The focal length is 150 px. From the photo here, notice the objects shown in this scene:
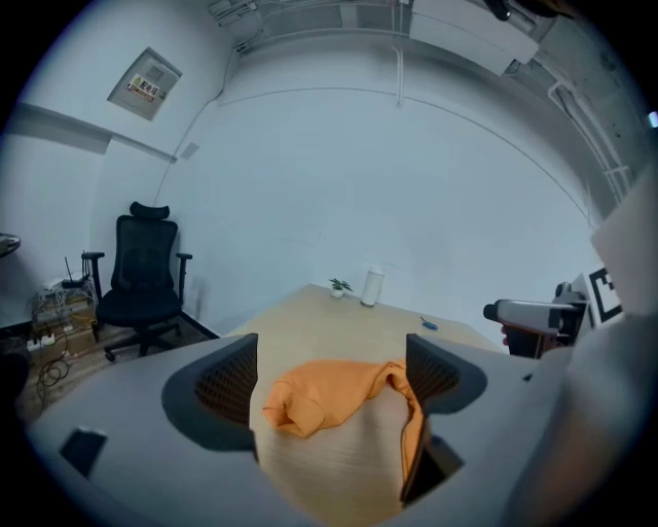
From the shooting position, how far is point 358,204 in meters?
0.787

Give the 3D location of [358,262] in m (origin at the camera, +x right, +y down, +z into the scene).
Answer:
(0.144, 0.001, 0.810)

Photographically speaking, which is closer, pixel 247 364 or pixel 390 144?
pixel 247 364

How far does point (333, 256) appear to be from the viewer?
0.828 metres

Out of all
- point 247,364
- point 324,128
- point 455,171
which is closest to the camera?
point 247,364

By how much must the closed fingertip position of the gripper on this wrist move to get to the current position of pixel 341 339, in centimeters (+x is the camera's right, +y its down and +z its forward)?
(2.1, 15.1, 28.0)

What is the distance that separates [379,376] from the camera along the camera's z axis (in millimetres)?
230

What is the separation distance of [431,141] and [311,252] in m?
0.983

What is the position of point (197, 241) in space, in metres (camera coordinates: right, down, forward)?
(-1.025, -0.165, 0.977)

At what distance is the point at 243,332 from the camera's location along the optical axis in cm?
30.0

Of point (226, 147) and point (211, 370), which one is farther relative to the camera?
point (226, 147)

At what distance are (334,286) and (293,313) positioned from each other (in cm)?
29.0

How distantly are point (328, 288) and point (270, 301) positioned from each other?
37.3cm

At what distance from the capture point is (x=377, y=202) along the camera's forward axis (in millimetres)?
770

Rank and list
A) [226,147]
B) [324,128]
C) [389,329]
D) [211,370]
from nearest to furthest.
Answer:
[211,370]
[389,329]
[324,128]
[226,147]

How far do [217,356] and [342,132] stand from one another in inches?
43.07

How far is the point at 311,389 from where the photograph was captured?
0.192m

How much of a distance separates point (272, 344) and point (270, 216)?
2.493 feet

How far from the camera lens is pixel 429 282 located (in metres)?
0.756

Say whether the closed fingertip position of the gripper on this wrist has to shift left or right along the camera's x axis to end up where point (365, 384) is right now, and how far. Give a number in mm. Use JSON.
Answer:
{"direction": "right", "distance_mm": 50}

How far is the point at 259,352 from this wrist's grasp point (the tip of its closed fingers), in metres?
0.243

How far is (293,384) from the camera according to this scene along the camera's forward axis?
19.3 centimetres

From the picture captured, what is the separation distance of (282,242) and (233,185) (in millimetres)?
559

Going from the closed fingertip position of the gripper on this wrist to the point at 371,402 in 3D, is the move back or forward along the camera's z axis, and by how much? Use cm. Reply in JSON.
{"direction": "forward", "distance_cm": 9.2}

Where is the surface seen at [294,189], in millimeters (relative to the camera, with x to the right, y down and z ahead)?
(-209, -420, 834)

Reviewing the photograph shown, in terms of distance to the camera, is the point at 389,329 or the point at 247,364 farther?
the point at 389,329

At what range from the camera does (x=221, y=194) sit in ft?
3.001
